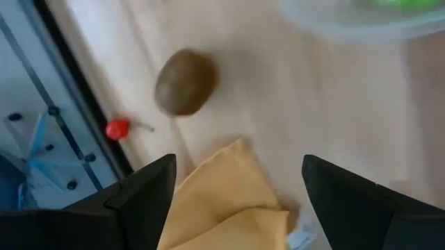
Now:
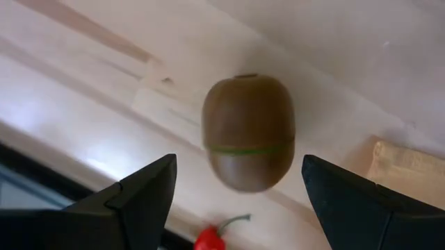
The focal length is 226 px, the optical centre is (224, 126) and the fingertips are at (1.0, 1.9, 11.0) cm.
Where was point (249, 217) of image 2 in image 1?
[152, 130]
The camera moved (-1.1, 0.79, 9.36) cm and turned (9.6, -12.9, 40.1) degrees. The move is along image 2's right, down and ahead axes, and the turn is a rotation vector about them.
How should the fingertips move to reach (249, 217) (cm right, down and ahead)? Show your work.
In image 1: (152, 130)
Lens distortion: small
With the camera's turn undone = (152, 130) rotated by (-9.6, 12.9, -40.1) degrees = (232, 193)
Parallax in y = 193 − 217 = -24 px
Pixels from centre = 193 − 126 = 67 px
Depth = (focal length × move down − pixels from centre × move ahead) / parallax = (226 × 0.79 − 67 × 9.36) / (-24) = (178.54 − 627.12) / (-24) = -448.58 / (-24) = 18.7 cm
Right of the camera = (x − centre x) × depth / focal length = (249 − 224) × 18.7 / 226 = 2.1 cm
Down from the camera = (y − centre y) × depth / focal length = (217 − 126) × 18.7 / 226 = 7.5 cm
Offset = (right, down, depth) − fingertips = (2.1, 7.5, 18.7) − (1.0, 1.9, 11.0) = (1.1, 5.6, 7.7) cm
Is that point where the fingertips would close? no
